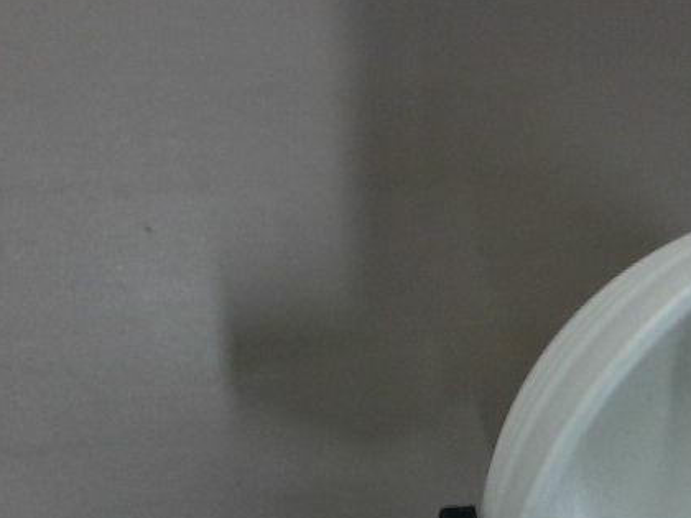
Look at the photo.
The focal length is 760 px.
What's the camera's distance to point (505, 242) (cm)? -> 19.7
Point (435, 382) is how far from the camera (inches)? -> 7.9
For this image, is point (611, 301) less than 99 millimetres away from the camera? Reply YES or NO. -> NO
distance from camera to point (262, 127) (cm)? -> 18.8
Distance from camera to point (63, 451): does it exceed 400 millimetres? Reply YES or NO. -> NO
